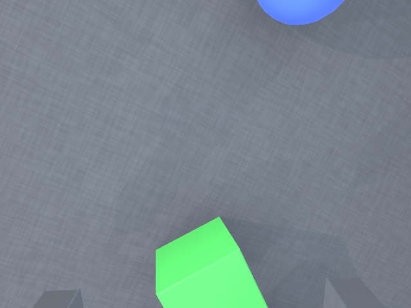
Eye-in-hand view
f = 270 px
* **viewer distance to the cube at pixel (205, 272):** 4.2 in
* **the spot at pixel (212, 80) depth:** 5.2 in
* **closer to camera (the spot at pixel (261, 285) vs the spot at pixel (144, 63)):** The spot at pixel (144, 63)
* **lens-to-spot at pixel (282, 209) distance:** 5.9 in
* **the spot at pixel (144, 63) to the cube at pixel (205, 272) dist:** 3.7 in
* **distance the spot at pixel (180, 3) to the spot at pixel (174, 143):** 2.5 in
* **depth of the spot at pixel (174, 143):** 5.3 in
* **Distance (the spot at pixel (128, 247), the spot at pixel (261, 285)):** 3.0 in
